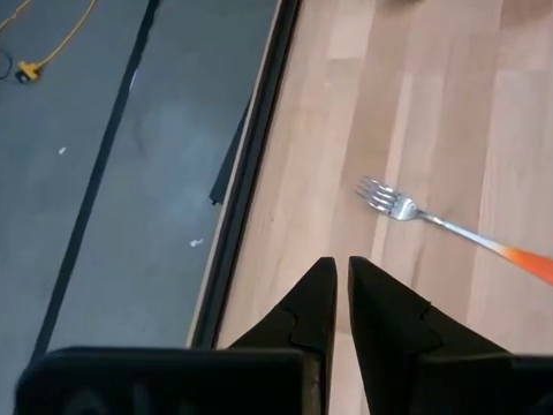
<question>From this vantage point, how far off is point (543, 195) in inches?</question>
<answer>about 13 inches</answer>
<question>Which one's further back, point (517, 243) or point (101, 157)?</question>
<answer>point (101, 157)</answer>
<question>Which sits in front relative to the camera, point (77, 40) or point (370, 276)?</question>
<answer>point (370, 276)</answer>
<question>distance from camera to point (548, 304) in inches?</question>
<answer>about 12 inches</answer>
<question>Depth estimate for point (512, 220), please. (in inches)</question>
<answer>about 13 inches</answer>
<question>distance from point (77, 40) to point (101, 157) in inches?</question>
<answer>about 33 inches</answer>
